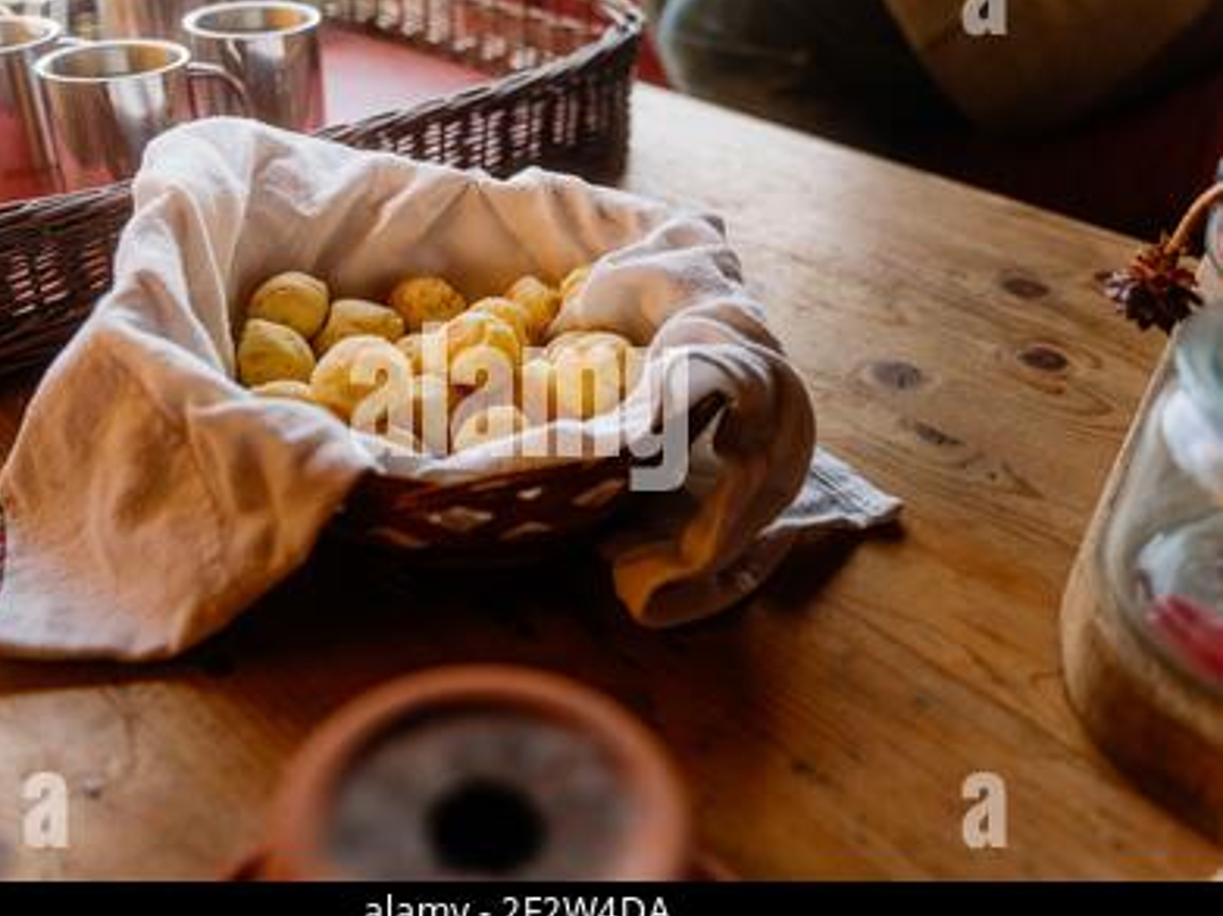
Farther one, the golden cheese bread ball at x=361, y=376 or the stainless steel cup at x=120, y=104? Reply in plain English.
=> The stainless steel cup is the more distant one.
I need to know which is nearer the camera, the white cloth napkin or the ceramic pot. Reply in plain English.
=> The ceramic pot is closer to the camera.
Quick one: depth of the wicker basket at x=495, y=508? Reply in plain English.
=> Close to 84.9 centimeters.
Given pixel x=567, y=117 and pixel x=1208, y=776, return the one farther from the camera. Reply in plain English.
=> Pixel x=567, y=117.
